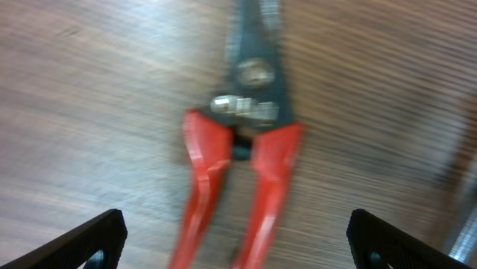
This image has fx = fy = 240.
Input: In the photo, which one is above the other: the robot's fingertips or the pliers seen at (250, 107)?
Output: The pliers seen at (250, 107) appears above the robot's fingertips in the photo.
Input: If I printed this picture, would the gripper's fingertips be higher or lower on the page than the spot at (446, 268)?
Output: The gripper's fingertips are higher in the picture.
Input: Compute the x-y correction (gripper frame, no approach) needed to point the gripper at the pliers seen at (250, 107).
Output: It's 6 millimeters right and 37 millimeters up.
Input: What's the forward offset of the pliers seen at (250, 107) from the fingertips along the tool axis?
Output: 28 millimeters in the pointing direction.
